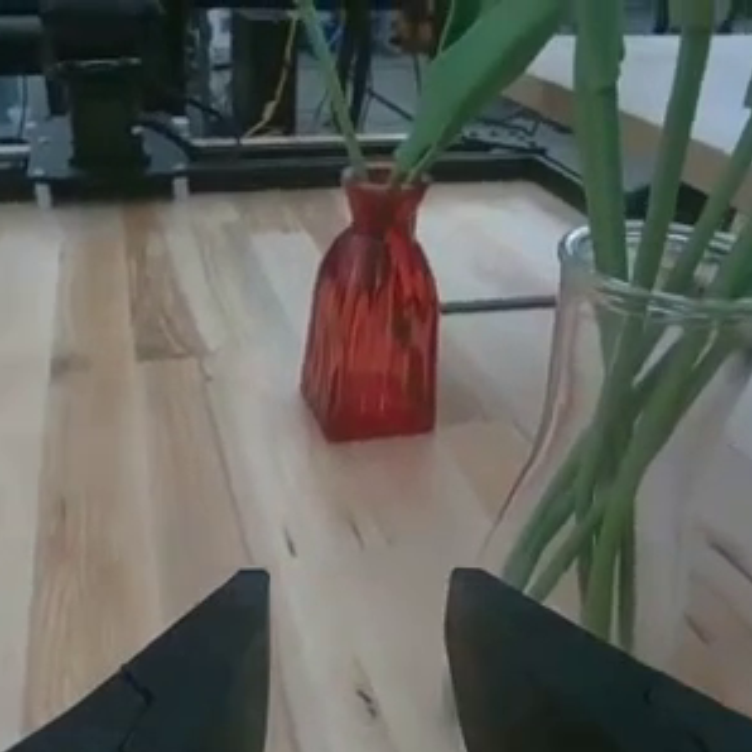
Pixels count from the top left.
Prompt: Any idea how wide the red vase at (x=372, y=324) is (cm)?
Response: about 5.4 cm

